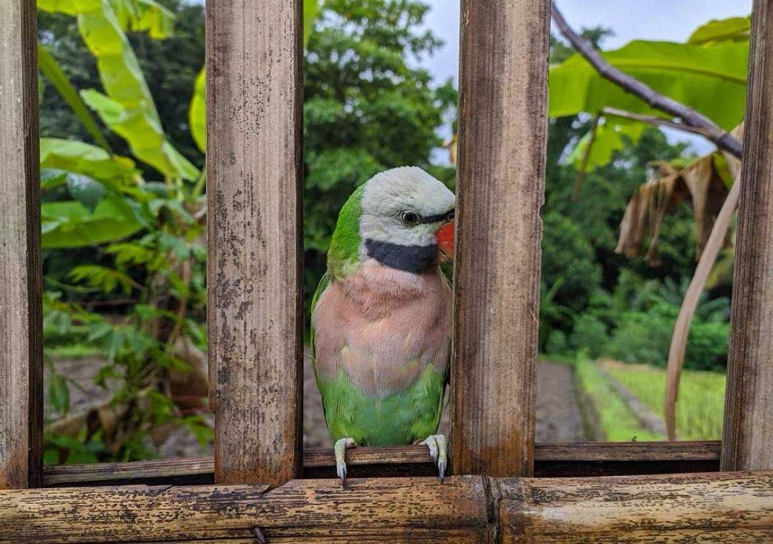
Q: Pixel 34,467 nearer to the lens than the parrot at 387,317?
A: yep
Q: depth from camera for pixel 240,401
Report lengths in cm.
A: 32.8 centimeters
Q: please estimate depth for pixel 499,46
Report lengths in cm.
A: 31.6 centimeters
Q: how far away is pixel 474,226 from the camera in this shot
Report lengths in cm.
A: 32.2 centimeters
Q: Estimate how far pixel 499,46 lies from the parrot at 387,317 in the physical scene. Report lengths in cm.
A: 18.4 centimeters
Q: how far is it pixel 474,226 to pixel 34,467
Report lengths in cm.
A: 21.1 centimeters
